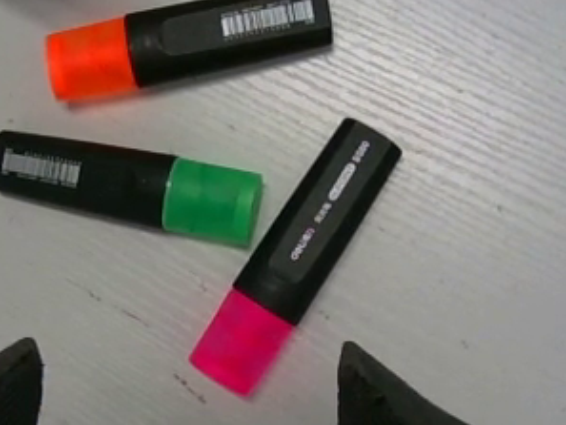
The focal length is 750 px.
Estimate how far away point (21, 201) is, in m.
0.30
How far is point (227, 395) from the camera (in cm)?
28.3
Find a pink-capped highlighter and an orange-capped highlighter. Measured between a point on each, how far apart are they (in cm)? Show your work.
Pink-capped highlighter: pixel (288, 267), depth: about 26.2 cm
Orange-capped highlighter: pixel (149, 48), depth: about 26.8 cm
Difference in the image plane: about 9.3 cm
Depth difference = 26.8 - 26.2 = 0.6 cm
Straight-line distance = sqrt(difference in the image plane^2 + depth difference^2) = sqrt(9.3^2 + 0.6^2) = 9.3 cm
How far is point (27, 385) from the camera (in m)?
0.14
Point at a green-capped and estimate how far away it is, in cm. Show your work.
Pixel: (212, 201)
Edge pixels: (167, 193), (257, 211)
Size in pixels = sqrt((257 - 167)^2 + (211 - 193)^2) = 92 px
True size: about 3.3 cm
Depth = focal length * true size / size in pixels = 750 * 3.3 / 92 = 26.9 cm
